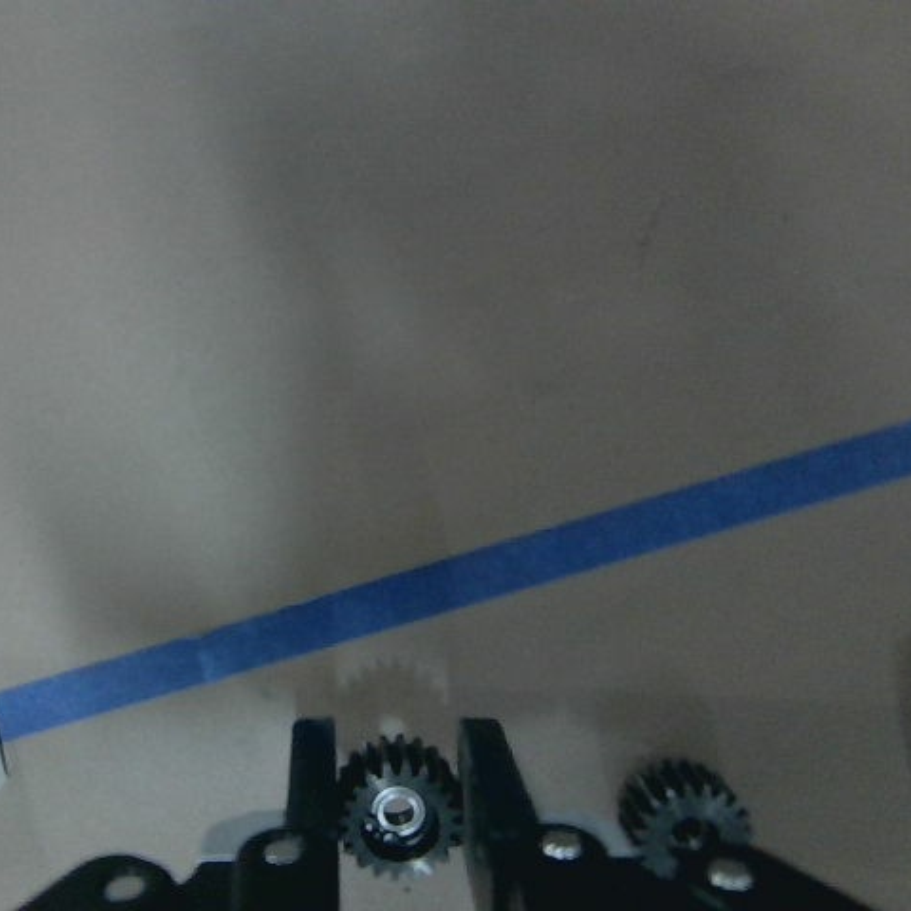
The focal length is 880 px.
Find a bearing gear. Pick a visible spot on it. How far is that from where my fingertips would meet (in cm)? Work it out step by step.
Where the fingertips would meet: at (395, 774), depth ≈ 16.0 cm
Bearing gear: at (401, 820), depth ≈ 14.4 cm
Ahead = object depth − fingertip depth = 14.4 − 16.0 = -1.6 cm
Right of the fingertips ≈ 0.0 cm
Down from the fingertips ≈ 0.2 cm
Distance = √(ahead² + right² + down²) = √((-1.6)² + 0.0² + 0.2²) = 1.6 cm
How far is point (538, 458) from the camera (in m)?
0.163
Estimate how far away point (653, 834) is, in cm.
16.0
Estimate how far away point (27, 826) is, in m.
0.174
